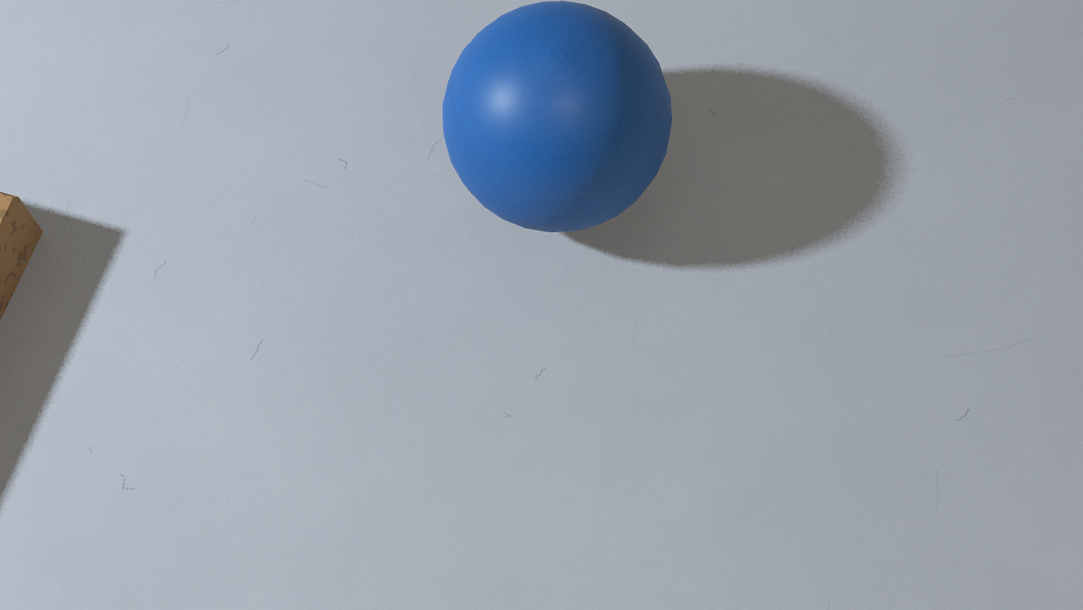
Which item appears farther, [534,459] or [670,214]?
[670,214]

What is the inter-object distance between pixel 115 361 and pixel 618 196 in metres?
0.133

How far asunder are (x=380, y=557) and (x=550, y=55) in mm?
125

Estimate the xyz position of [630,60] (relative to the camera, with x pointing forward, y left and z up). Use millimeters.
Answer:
(358, -21, 57)

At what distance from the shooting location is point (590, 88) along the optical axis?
351 mm

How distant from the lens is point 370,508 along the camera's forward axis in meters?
0.369

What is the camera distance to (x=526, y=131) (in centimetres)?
35.2

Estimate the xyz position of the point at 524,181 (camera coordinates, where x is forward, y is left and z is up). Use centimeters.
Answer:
(35.7, 0.4, 2.9)

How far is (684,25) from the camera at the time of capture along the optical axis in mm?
422

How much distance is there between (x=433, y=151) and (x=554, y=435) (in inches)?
3.37

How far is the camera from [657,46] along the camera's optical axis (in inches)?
16.52

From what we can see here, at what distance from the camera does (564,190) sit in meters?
0.358

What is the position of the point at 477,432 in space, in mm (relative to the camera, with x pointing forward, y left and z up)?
(376, 16, -31)

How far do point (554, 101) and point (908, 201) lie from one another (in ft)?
0.353

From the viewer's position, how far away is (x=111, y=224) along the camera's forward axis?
1.311 feet

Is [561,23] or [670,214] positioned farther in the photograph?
[670,214]

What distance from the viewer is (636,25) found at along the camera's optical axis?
422mm

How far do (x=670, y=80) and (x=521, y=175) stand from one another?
77 millimetres

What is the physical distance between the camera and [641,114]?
14.10 inches
